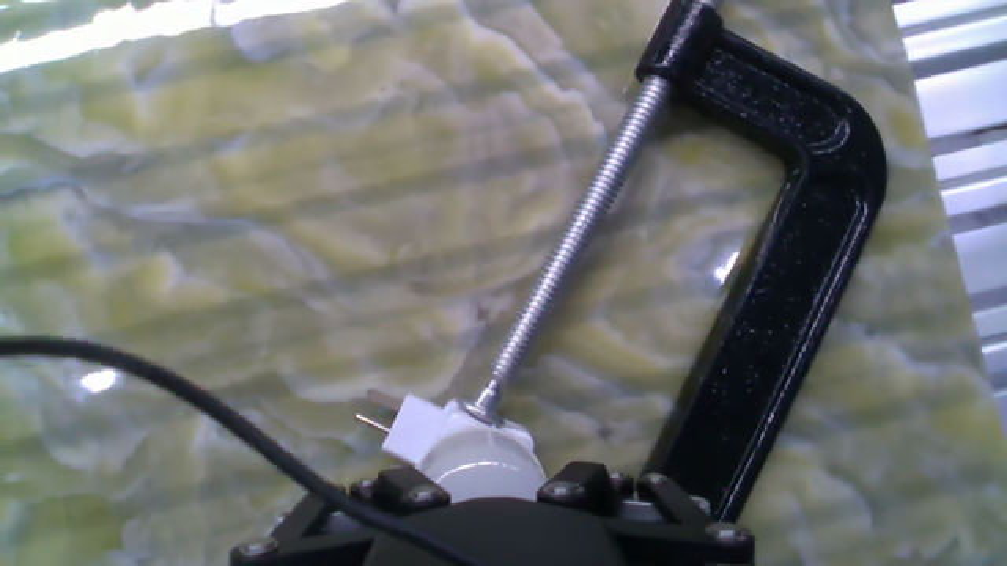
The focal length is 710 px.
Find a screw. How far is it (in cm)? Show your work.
Location: (655, 93)
Endpoints: (483, 412), (662, 78)
Size in pixels = √((662 - 483)² + (412 - 78)²) = 379 px
Real size ≈ 17.4 cm
Depth = focal length · real size / size in pixels = 710 · 17.4 / 379 = 32.6 cm
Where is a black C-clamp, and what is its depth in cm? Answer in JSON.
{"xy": [774, 102], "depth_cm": 33.7}
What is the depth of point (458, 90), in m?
0.35
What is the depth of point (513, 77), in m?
0.35
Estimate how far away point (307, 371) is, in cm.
33.9
